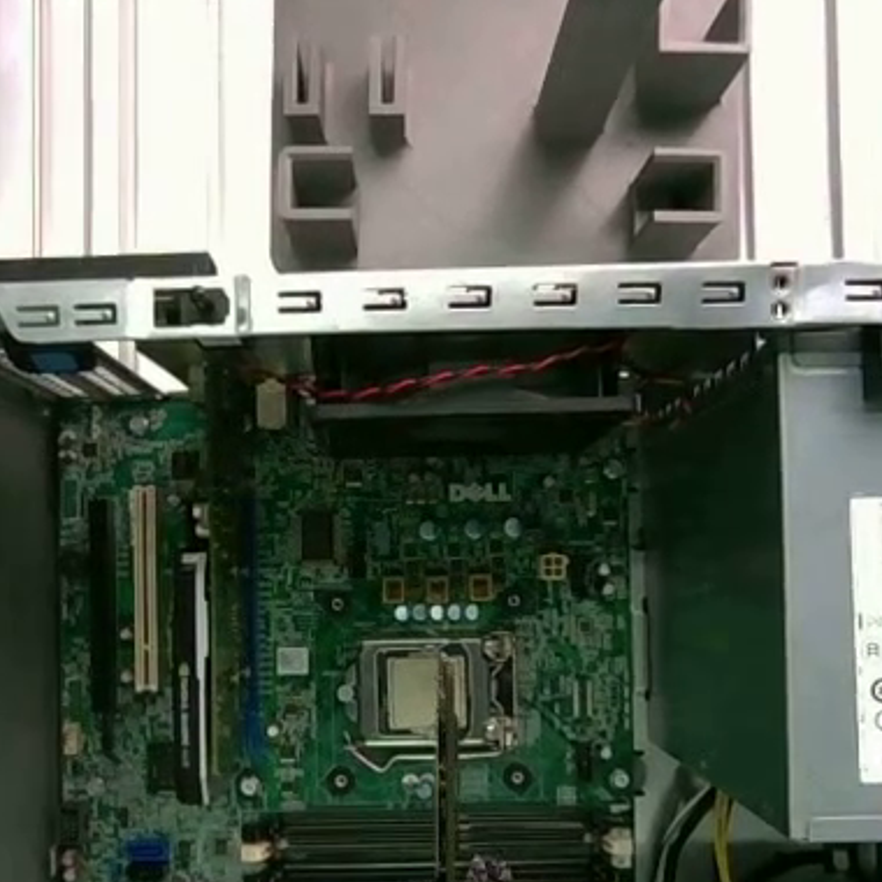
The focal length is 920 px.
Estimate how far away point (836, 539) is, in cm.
25.1
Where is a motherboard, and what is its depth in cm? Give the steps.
Location: (279, 609)
Opposite edges: (63, 687), (637, 687)
Span in the image = 637 - 63 = 574 px
Physical span ~ 24.6 cm
Distance from the camera = focal length * physical span / span in the image = 920 * 24.6 / 574 = 39.4 cm
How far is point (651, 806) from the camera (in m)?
0.40
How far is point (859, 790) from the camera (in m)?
0.25
